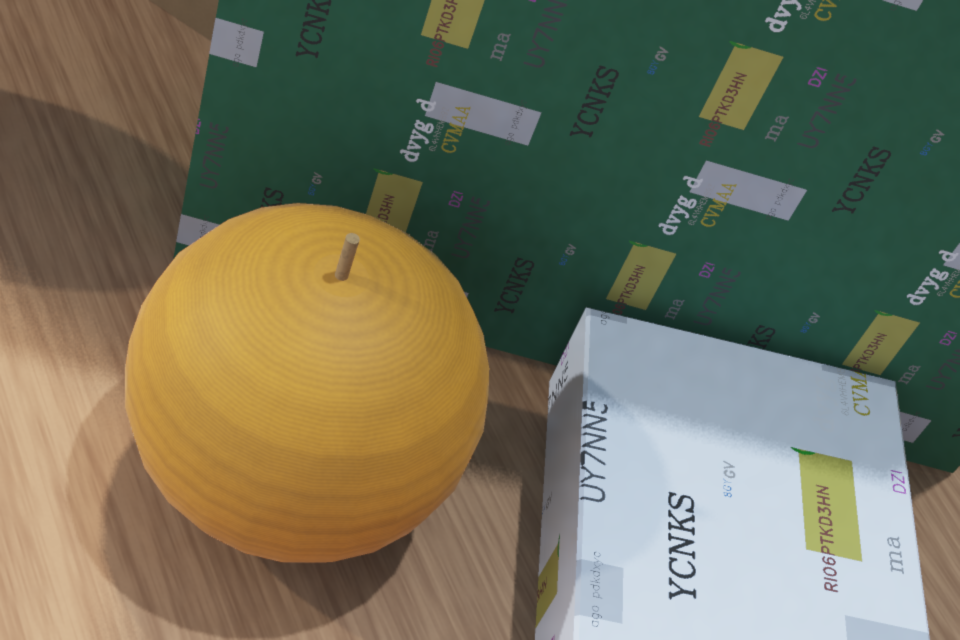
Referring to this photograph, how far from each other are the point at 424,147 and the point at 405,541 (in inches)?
3.25

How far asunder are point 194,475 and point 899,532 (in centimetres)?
14.8

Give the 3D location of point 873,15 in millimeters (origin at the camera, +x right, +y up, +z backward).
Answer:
(72, 56, -282)

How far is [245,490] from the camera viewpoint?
0.900 feet

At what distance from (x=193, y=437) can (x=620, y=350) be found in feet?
0.34

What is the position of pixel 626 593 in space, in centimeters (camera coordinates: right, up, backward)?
(2.8, -5.2, -29.6)

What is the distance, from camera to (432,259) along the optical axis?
0.30m

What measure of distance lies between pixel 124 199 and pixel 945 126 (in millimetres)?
186

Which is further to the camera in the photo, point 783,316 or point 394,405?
point 783,316

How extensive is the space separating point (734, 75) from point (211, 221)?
0.12 meters

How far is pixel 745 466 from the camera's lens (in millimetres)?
324

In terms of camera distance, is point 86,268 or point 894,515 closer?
point 894,515

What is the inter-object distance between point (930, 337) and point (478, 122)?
0.11 m

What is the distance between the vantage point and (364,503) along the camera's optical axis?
0.28 m

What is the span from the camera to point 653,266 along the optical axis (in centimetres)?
33.7

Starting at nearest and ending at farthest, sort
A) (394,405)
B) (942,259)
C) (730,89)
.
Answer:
(394,405) → (730,89) → (942,259)

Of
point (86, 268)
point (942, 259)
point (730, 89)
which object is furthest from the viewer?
point (86, 268)

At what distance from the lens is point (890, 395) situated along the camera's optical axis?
34.9cm

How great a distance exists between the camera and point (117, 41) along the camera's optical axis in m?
0.40

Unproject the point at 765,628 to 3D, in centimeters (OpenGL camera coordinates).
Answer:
(5.5, -6.0, -29.9)

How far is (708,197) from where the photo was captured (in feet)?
1.05

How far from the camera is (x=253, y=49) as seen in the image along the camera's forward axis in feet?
1.00

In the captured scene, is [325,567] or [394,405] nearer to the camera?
[394,405]
